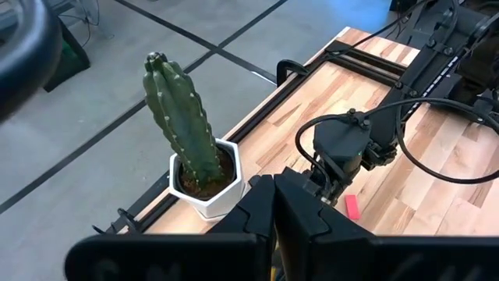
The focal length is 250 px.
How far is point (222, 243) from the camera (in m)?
0.035
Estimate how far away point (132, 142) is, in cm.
184.3
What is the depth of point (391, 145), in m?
0.363
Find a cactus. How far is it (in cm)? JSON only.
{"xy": [172, 97], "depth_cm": 31.0}
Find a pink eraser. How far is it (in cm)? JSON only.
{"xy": [351, 198], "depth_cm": 52.8}
